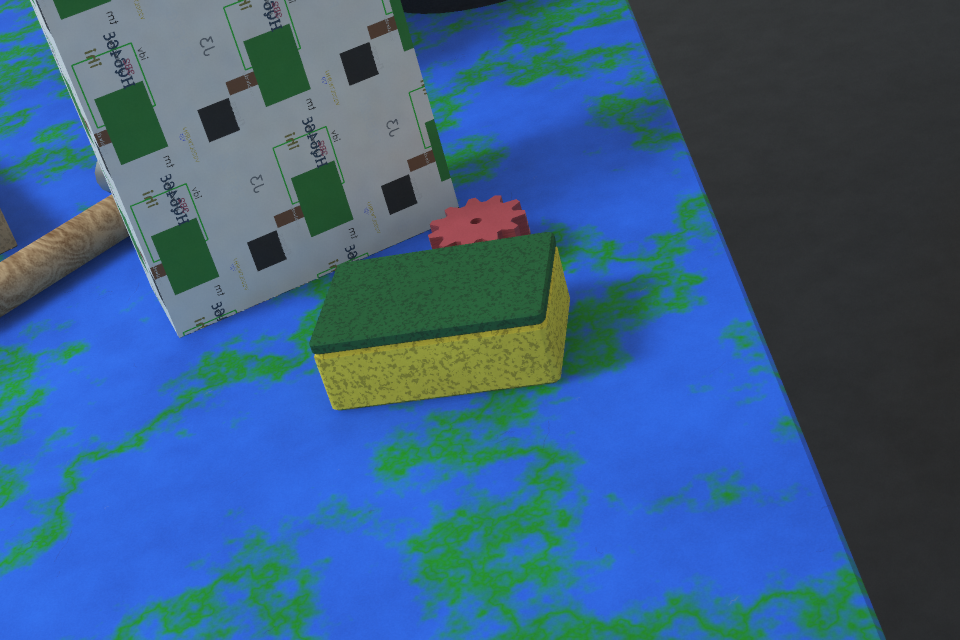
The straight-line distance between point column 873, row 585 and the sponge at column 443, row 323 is 102.4 centimeters.
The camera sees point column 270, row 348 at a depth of 70.2 centimeters.
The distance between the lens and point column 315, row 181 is 72.4 centimeters.
